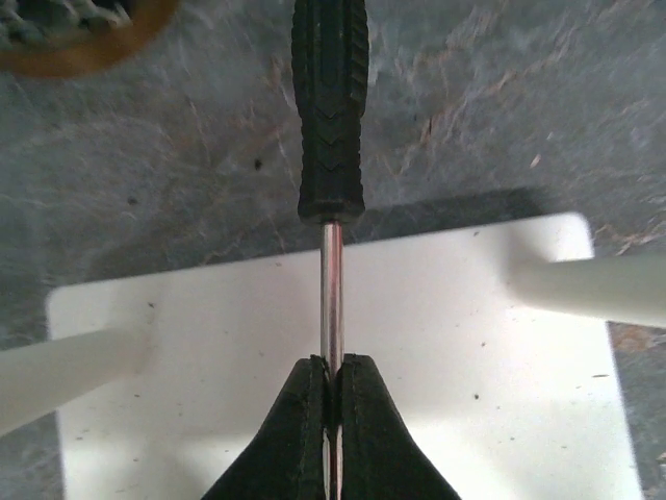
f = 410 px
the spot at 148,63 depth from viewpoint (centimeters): 14
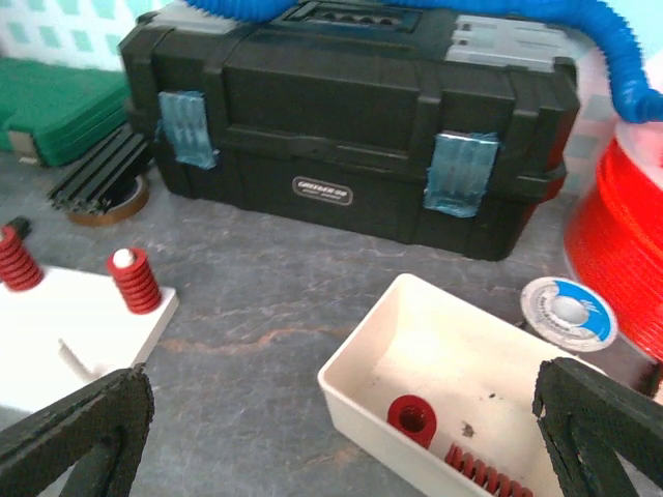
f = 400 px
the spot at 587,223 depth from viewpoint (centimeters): 38
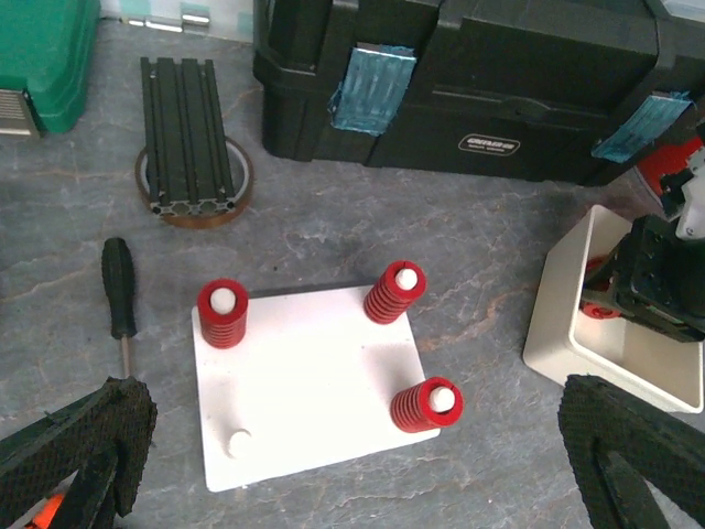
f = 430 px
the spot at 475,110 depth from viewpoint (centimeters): 34
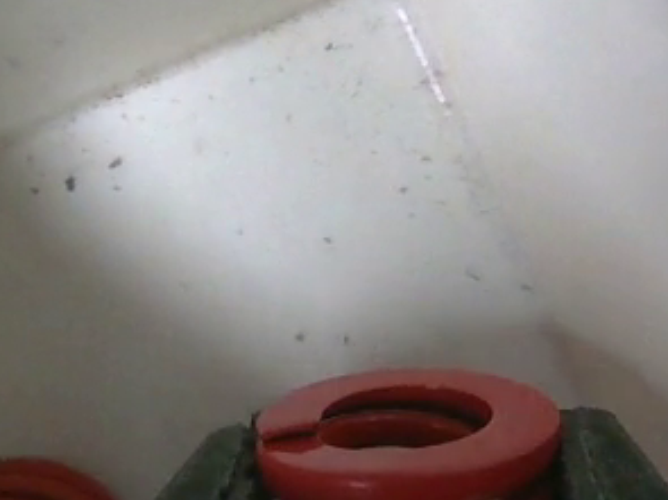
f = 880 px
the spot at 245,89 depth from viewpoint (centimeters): 11
